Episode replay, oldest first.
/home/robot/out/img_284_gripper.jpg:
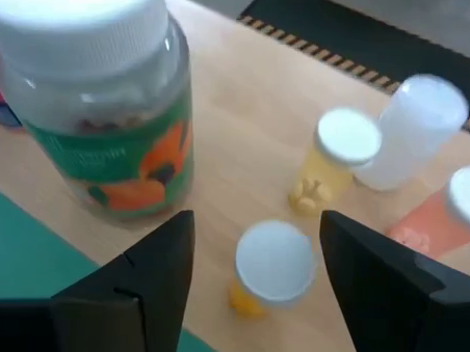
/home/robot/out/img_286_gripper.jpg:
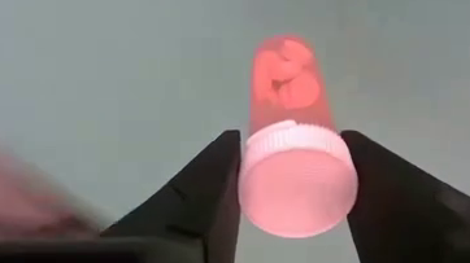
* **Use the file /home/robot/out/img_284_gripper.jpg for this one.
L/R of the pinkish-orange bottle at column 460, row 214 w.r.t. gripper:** right
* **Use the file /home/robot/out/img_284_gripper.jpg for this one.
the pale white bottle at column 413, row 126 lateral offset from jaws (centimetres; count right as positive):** +7.4
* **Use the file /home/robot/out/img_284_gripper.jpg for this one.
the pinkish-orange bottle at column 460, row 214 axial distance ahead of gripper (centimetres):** 1.9
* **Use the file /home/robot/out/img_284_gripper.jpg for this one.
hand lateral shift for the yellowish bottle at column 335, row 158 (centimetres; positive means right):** +3.0
